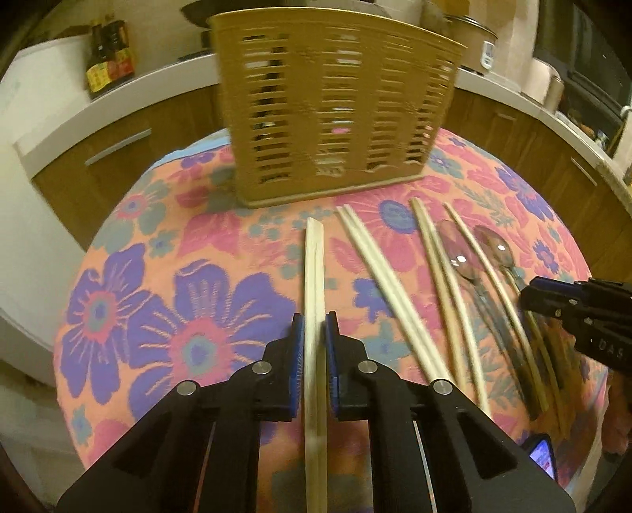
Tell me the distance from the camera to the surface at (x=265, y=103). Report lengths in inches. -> 4.8
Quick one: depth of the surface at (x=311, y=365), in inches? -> 4.6
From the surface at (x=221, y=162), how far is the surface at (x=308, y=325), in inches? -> 7.5
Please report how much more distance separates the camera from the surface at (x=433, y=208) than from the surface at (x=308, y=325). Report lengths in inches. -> 2.6
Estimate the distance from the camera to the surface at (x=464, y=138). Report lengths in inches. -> 20.8
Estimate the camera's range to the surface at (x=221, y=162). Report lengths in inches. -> 8.7
